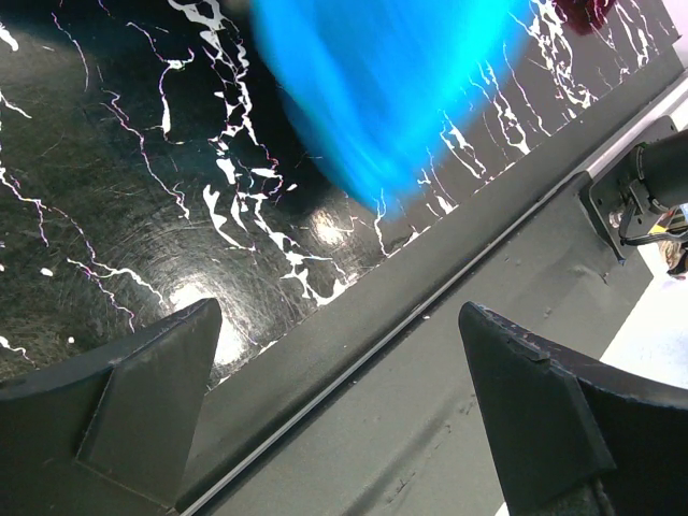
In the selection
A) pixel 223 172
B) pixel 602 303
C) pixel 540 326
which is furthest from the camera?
pixel 602 303

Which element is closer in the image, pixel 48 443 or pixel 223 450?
pixel 48 443

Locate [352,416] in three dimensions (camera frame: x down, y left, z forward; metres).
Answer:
(0.081, -0.003, 0.220)

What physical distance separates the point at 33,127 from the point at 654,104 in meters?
0.554

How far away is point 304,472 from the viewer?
20.3cm

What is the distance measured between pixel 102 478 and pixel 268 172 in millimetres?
173

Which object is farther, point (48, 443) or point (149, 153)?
point (149, 153)

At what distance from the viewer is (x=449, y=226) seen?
28.1 cm

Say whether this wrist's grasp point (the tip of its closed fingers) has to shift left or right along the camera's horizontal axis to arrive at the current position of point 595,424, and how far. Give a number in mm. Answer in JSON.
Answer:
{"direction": "right", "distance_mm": 45}

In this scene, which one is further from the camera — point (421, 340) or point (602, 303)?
point (602, 303)

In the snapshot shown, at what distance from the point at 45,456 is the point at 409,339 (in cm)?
20.2

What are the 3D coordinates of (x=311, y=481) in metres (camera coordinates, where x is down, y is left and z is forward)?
(0.107, 0.017, 0.203)

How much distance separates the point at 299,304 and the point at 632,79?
451 mm

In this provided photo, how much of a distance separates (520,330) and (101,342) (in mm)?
164

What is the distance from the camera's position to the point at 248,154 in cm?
22.4

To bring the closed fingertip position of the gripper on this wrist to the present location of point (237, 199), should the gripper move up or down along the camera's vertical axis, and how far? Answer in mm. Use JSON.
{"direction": "up", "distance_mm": 51}

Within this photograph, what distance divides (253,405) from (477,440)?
0.139 m

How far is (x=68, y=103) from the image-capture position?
188 millimetres

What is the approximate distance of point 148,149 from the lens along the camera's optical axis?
0.658ft

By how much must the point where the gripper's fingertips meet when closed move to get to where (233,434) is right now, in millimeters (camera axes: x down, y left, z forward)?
(62, 50, 46)

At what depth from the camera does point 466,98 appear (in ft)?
1.024

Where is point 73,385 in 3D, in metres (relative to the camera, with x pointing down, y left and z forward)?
(0.021, 0.047, 0.072)

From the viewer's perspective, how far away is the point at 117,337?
7.07 inches

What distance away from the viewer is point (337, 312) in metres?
0.231

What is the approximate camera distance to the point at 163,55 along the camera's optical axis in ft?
0.697

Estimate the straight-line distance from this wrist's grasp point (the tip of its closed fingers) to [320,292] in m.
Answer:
0.079

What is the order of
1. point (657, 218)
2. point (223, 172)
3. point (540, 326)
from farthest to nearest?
point (657, 218)
point (540, 326)
point (223, 172)
